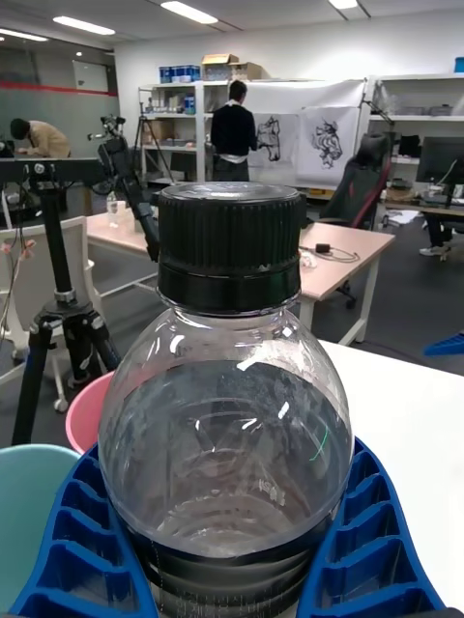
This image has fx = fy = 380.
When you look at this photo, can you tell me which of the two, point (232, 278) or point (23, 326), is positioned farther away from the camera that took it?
Point (23, 326)
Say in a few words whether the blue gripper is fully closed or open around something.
Open around a bottle.
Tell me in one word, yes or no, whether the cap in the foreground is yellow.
No
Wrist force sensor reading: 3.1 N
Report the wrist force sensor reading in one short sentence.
The wrist force sensor reads 3.1 N.
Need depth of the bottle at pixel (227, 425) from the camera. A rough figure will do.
111 millimeters
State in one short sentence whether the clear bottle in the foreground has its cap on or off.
The bottle has its cap on.
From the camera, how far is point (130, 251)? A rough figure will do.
2033 millimeters
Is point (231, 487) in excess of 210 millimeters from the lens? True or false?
False
